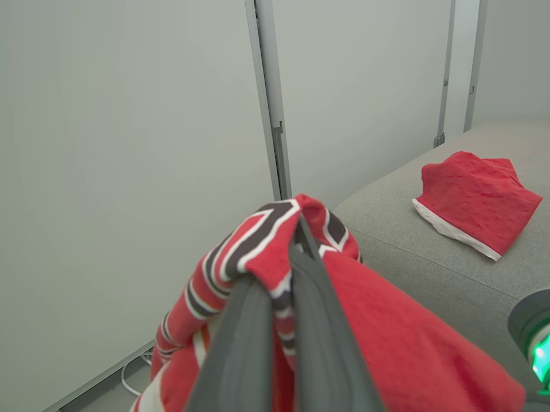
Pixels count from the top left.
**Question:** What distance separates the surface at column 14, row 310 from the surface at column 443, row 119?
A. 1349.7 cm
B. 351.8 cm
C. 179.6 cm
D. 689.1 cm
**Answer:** C

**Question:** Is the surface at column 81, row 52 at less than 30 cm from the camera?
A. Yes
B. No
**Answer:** B

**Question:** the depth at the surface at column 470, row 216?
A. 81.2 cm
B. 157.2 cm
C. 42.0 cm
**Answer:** C

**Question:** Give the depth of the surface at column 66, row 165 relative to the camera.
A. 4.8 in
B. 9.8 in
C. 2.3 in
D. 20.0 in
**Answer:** D

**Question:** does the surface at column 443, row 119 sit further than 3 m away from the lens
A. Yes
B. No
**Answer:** B

